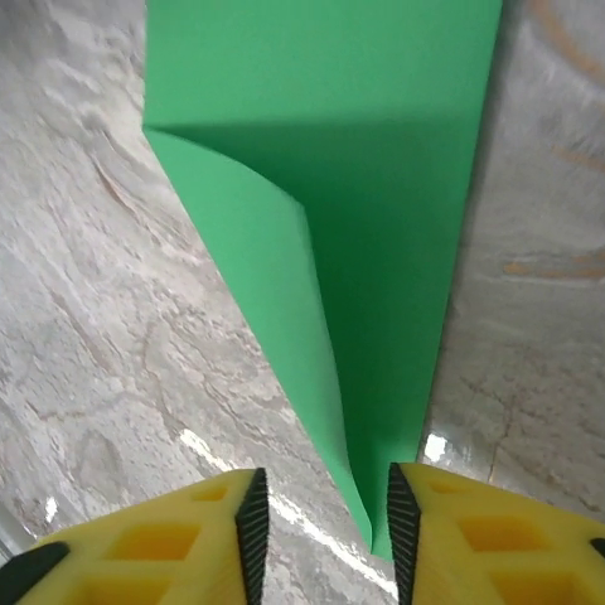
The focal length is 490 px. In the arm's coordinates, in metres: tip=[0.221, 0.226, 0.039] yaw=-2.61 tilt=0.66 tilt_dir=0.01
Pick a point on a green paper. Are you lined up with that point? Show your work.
Green paper: at (311, 125)
Where the gripper would land, going straight down: (387, 444)
Gap right in the image ≈ -0.017 m
Gap up in the image ≈ 0.073 m
Image right, in the arm's axes = (cos(yaw), sin(yaw)) = (cos(-2.61), sin(-2.61)) = (-0.862, -0.507)
Image up, in the arm's axes = (-sin(yaw), cos(yaw)) = (0.507, -0.862)
Move = gap right × image right + gap up × image up = -0.017 × (-0.862, -0.507) + 0.073 × (0.507, -0.862) = (0.052, -0.054) m
Goal = tip + move = (0.221, 0.226) + (0.052, -0.054) = (0.273, 0.172) m
Distance to move = √(0.052² + (-0.054)²) = 0.075 m
Lined up (within 0.02 m)? 0.075 ≥ 0.02, so no
